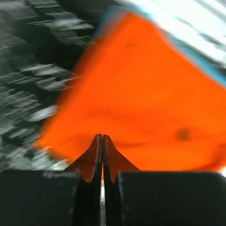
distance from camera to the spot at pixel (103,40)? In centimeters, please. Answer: It's roughly 22.3cm from the lens.
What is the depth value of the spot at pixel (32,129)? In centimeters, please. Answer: It's roughly 26.7cm from the lens.
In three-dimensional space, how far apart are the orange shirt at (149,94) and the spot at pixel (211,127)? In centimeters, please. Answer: Straight line: 9.3cm.
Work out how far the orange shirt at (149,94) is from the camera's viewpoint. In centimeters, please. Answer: The camera is 23.4cm from the orange shirt at (149,94).
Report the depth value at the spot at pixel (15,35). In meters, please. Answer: Looks like 0.222m.
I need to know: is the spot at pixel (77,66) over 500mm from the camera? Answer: Nope.
